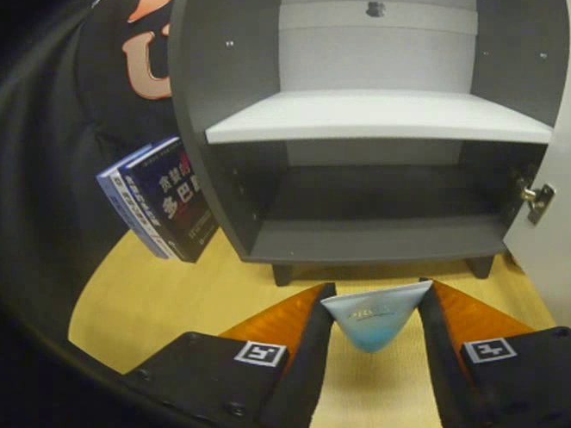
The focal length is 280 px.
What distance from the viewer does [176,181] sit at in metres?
0.536

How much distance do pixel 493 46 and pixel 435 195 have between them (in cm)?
34.4

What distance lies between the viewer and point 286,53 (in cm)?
46.3

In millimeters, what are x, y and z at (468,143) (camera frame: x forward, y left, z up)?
(494, -384, 175)

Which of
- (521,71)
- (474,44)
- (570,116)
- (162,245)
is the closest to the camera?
(570,116)

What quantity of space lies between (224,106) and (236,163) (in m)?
0.091

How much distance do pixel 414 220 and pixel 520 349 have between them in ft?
1.329

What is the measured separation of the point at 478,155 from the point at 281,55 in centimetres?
45.7

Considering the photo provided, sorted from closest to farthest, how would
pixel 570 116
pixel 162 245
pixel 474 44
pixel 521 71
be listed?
pixel 570 116, pixel 521 71, pixel 474 44, pixel 162 245

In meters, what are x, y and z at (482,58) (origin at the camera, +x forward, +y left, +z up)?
(0.338, -0.329, 0.326)

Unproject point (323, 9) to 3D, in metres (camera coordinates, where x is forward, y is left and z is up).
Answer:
(0.385, -0.031, 0.424)

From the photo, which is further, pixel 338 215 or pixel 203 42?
pixel 338 215

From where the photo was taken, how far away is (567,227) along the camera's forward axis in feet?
0.623

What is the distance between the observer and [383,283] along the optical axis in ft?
1.500

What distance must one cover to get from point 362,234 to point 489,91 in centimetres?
36.8

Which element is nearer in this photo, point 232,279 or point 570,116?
point 570,116

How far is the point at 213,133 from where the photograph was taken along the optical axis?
0.983 ft

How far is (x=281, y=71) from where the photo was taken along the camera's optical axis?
19.16 inches

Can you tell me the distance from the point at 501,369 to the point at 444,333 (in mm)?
33

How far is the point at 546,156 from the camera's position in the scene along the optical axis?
0.217 m

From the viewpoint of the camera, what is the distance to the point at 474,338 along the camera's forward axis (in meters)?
0.075

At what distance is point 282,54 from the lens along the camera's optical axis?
18.27 inches

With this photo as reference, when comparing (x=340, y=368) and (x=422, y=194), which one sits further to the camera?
(x=422, y=194)
